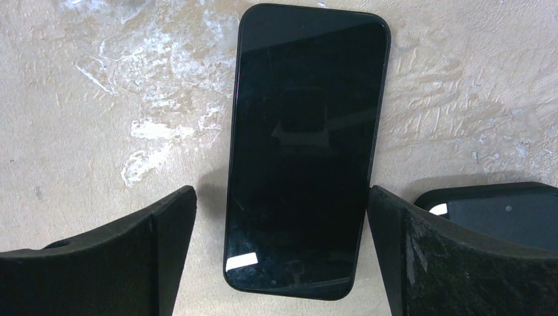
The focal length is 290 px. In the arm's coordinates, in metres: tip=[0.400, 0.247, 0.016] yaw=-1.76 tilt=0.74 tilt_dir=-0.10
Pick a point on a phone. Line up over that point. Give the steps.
Phone: at (314, 51)
Where the gripper would land: (281, 191)
Offset right in the picture ~ 0.017 m
Offset up in the picture ~ 0.069 m
Picture right, in the arm's axes = (cos(yaw), sin(yaw)) = (cos(-1.76), sin(-1.76)) = (-0.188, -0.982)
Picture up, in the arm's axes = (-sin(yaw), cos(yaw)) = (0.982, -0.188)
Move = offset right * picture right + offset up * picture up = 0.017 * (-0.188, -0.982) + 0.069 * (0.982, -0.188) = (0.065, -0.030) m
Goal = tip + move = (0.400, 0.247) + (0.065, -0.030) = (0.465, 0.217) m
Length of the move = sqrt(0.065**2 + (-0.030)**2) = 0.072 m
Lined up before moving (within 0.02 m)? 0.072 >= 0.02, so no
